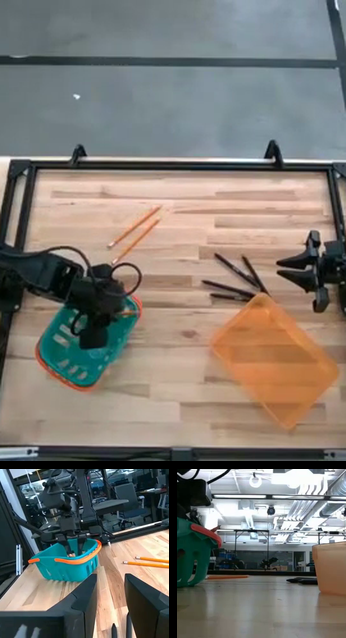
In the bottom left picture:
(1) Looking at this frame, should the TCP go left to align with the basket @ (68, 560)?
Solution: yes
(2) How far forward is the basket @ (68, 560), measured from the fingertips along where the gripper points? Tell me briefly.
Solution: The approach depth from the fingertips to the basket @ (68, 560) is about 12.0 inches.
